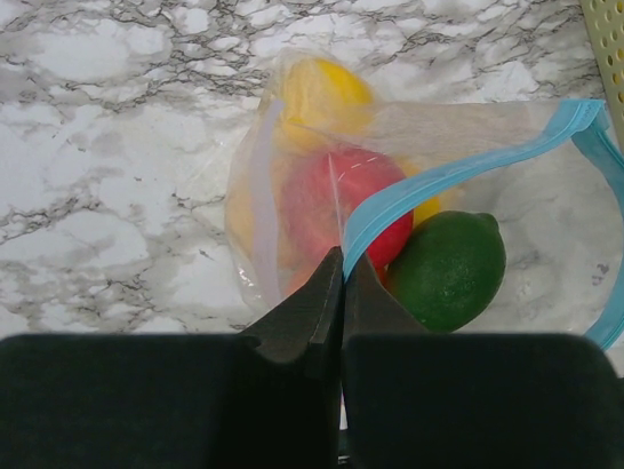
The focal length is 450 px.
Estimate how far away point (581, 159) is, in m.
0.366
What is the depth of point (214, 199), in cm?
37.2
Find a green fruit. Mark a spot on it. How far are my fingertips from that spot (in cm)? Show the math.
Where the fingertips would meet: at (349, 256), depth ≈ 14.9 cm
Green fruit: at (448, 271), depth ≈ 25.2 cm
Forward = object depth - fingertip depth = 25.2 - 14.9 = 10.3 cm
Right of the fingertips ≈ 5.1 cm
Down from the fingertips ≈ 2.1 cm
Distance = sqrt(forward^2 + right^2 + down^2) = sqrt(10.3^2 + 5.1^2 + 2.1^2) = 11.7 cm
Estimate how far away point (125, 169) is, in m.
0.372
